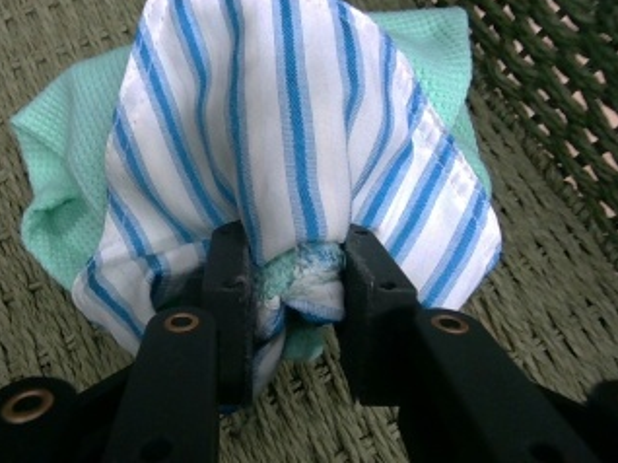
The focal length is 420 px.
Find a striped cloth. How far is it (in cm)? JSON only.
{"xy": [284, 144], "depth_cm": 8.7}
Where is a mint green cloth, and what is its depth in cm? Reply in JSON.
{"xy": [63, 125], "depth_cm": 13.8}
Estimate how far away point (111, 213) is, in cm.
11.2
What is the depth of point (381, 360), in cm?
7.8
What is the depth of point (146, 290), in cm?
9.9
